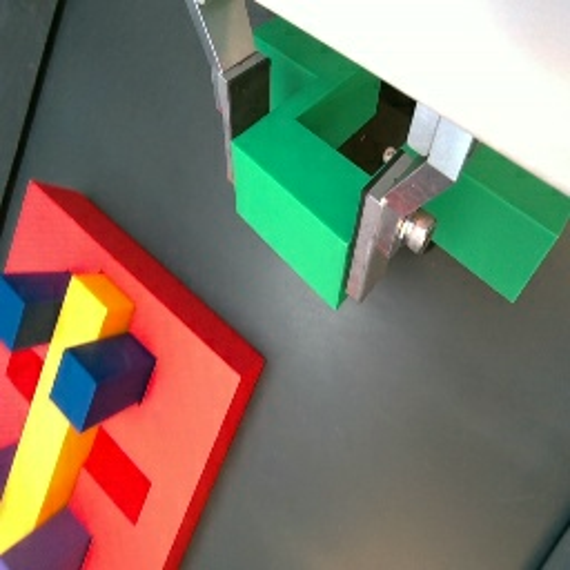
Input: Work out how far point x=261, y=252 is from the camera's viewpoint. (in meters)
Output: I'd estimate 0.295 m.
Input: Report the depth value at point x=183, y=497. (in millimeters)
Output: About 262 mm.
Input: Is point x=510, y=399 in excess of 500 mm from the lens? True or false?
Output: false
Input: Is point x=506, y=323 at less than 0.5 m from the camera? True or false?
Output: true
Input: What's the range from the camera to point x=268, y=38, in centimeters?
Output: Point x=268, y=38 sits about 20.0 cm away.
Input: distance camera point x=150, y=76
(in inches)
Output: It's 12.7 in away.
